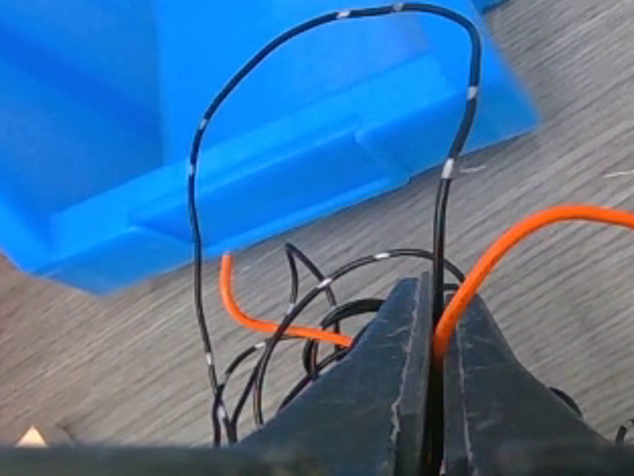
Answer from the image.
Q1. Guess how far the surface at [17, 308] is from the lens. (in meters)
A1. 0.348

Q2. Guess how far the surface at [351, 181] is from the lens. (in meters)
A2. 0.248

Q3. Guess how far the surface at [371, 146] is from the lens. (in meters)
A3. 0.227

